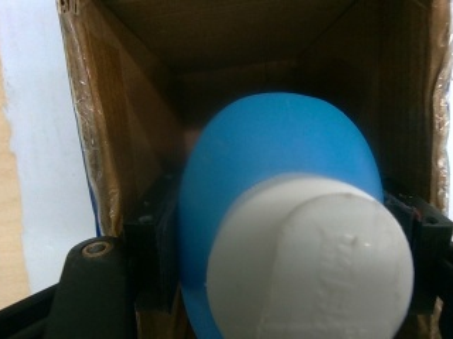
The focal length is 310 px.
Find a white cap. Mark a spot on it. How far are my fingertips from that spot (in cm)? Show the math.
Where the fingertips would meet: at (268, 190), depth: about 11.4 cm
White cap: at (309, 271), depth: about 5.6 cm
Forward = object depth - fingertip depth = 5.6 - 11.4 = -5.8 cm
Right of the fingertips: about 0.3 cm
Down from the fingertips: about 1.1 cm
Distance = sqrt(forward^2 + right^2 + down^2) = sqrt((-5.8)^2 + 0.3^2 + 1.1^2) = 5.9 cm
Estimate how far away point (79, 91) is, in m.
0.078
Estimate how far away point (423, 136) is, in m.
0.089
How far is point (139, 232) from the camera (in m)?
0.069
